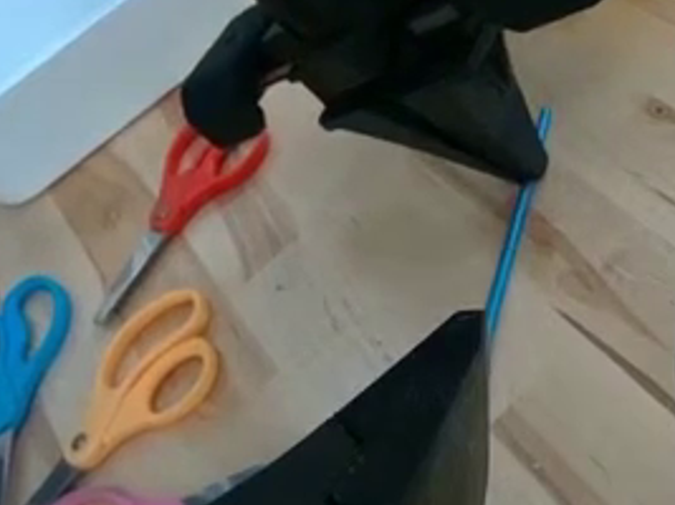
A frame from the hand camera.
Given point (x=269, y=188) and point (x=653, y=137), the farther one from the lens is point (x=269, y=188).
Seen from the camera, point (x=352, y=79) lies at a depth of 27.6 cm.
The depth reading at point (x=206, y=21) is 44.2 cm.
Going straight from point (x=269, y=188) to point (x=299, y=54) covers 11.8 cm.
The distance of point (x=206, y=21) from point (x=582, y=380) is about 28.3 cm.
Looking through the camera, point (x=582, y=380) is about 25.9 cm away.
